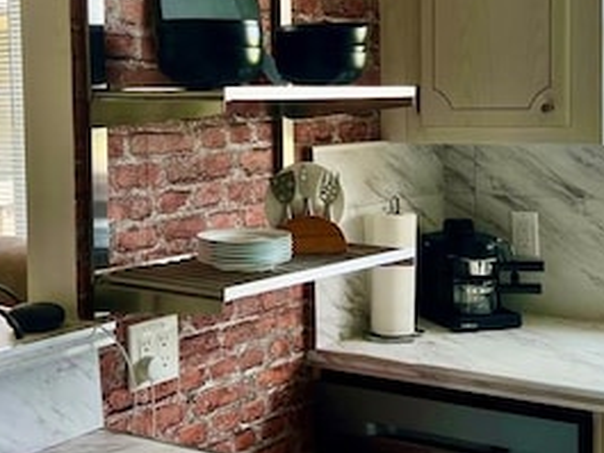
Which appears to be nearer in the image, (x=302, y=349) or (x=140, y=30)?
(x=140, y=30)

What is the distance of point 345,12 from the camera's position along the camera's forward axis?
2.62m

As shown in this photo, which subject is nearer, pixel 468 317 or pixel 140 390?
pixel 140 390

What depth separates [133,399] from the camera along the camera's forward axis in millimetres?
2089

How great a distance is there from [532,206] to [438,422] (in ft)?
2.66

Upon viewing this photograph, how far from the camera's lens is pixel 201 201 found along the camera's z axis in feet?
7.29

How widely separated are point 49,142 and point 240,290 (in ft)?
1.48

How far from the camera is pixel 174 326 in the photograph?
214 cm

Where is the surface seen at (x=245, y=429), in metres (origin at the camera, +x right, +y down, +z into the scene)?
(-0.13, 0.45, 2.39)

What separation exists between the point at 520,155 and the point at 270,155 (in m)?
0.85

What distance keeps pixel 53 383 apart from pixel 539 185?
1553mm

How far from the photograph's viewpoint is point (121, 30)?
199cm

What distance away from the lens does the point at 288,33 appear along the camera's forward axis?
2149 mm

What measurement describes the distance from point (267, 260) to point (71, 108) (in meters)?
0.47

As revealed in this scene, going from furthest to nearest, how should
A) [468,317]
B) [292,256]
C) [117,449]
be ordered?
[468,317], [292,256], [117,449]

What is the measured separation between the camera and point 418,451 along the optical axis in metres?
2.41

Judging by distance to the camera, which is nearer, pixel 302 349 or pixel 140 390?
pixel 140 390

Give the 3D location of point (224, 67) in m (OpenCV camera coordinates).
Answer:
(-0.14, -0.29, 1.89)

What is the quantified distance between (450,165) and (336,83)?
95 cm

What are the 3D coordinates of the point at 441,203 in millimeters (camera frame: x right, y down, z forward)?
(403, -68, 3048)

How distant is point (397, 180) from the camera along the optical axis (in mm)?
2842

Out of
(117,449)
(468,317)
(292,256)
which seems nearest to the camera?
(117,449)

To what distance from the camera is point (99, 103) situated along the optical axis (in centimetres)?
188
